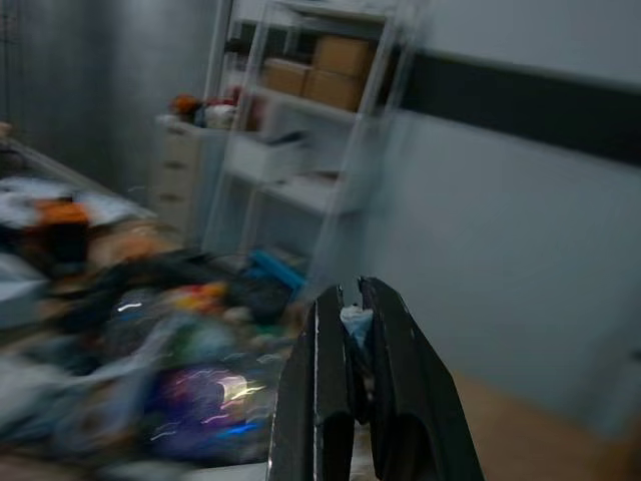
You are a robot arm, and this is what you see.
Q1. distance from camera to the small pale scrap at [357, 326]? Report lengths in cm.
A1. I'd estimate 8.6 cm.

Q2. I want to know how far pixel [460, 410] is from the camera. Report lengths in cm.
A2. The depth is 7.3 cm.

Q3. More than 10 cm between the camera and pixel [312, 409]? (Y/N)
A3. N.

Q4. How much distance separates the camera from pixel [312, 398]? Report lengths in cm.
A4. The depth is 6.9 cm.

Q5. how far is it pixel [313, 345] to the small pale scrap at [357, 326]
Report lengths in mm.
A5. Estimated: 11 mm.

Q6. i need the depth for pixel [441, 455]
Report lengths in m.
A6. It's 0.061 m away.

